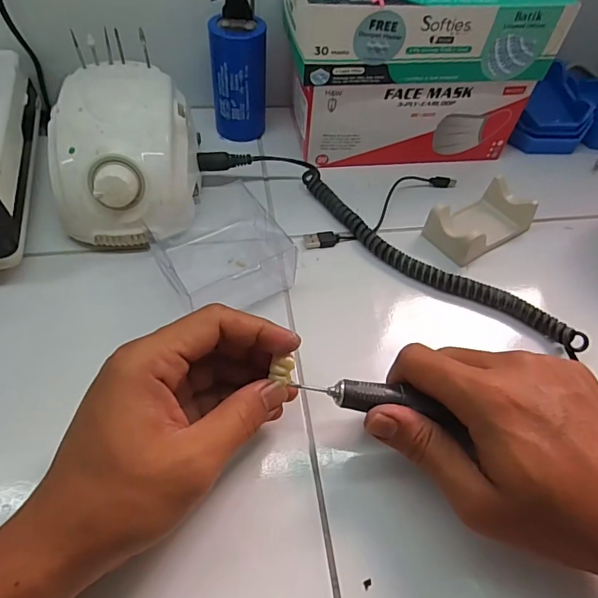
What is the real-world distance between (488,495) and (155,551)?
0.168m

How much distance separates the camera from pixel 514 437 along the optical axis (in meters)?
0.209

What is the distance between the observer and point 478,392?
0.220 metres

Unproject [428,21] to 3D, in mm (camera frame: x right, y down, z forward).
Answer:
(95, -204, 330)

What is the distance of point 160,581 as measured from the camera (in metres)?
0.234

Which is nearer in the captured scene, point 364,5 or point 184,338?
point 184,338

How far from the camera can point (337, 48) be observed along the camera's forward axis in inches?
13.24

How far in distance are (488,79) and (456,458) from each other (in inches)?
12.34

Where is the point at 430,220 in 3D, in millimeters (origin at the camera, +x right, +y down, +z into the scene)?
(108, -64, 373)

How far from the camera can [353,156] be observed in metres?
0.429

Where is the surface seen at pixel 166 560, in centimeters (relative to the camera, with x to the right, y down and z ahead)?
(-6.8, 13.4, 23.9)

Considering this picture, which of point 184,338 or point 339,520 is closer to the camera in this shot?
point 184,338

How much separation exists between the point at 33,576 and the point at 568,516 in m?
0.222

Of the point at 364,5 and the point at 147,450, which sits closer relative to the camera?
the point at 147,450

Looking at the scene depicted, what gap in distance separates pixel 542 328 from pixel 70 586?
32.2 cm

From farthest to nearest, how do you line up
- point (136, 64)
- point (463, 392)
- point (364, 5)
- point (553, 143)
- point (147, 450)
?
point (553, 143) → point (136, 64) → point (364, 5) → point (463, 392) → point (147, 450)

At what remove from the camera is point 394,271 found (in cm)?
36.5

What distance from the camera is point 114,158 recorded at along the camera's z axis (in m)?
0.318

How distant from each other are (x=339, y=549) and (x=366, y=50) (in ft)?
1.102

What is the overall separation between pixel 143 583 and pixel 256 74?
389 millimetres

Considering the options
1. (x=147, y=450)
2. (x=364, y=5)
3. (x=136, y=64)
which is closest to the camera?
(x=147, y=450)

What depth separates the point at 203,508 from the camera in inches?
10.07

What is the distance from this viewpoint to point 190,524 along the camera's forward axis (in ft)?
0.820
